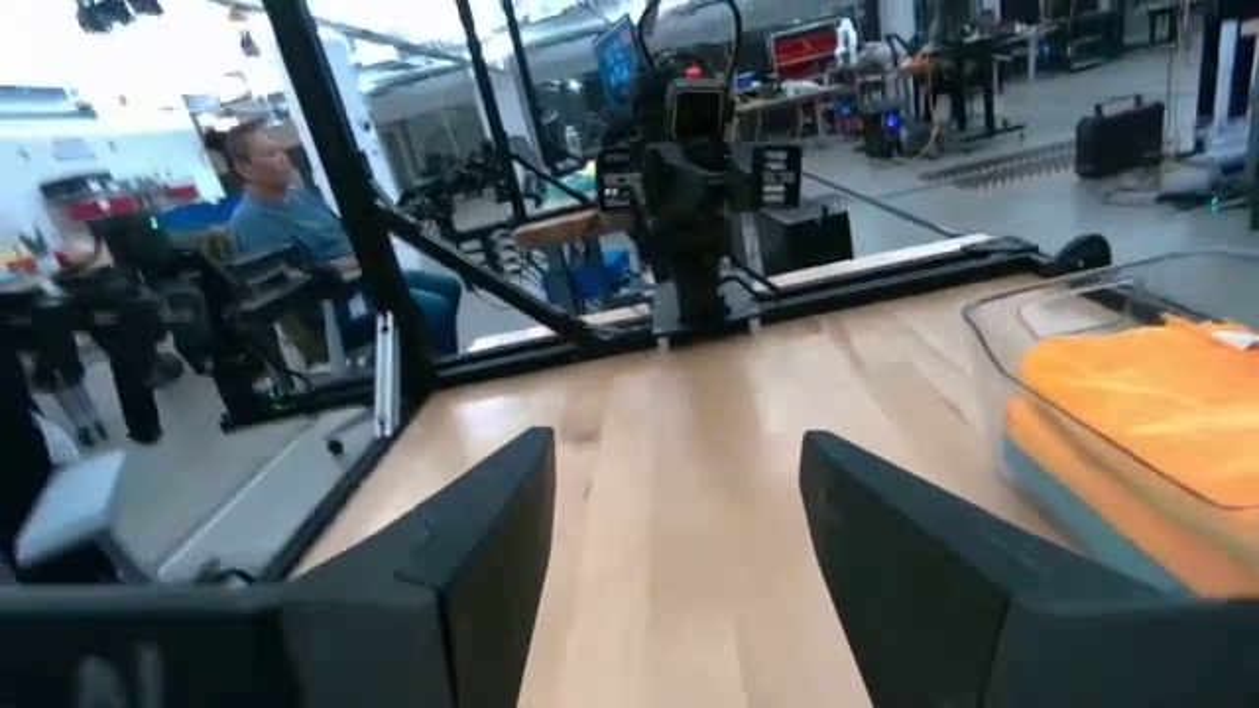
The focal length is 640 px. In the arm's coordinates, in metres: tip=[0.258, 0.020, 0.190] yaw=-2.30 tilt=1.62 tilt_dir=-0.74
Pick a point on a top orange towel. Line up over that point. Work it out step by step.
Top orange towel: at (1155, 384)
Where the gripper would land: below the image
Gap right in the image ≈ 0.217 m
Gap up in the image ≈ 0.185 m
Image right, in the arm's axes = (cos(yaw), sin(yaw)) = (cos(-2.30), sin(-2.30)) = (-0.666, -0.746)
Image up, in the arm's axes = (-sin(yaw), cos(yaw)) = (0.746, -0.666)
Move = gap right × image right + gap up × image up = 0.217 × (-0.666, -0.746) + 0.185 × (0.746, -0.666) = (-0.007, -0.285) m
Target = tip + move = (0.258, 0.020) + (-0.007, -0.285) = (0.251, -0.265) m
Distance to move = √((-0.007)² + (-0.285)²) = 0.285 m
Already lined up (within 0.02 m)? 0.285 ≥ 0.02, so no
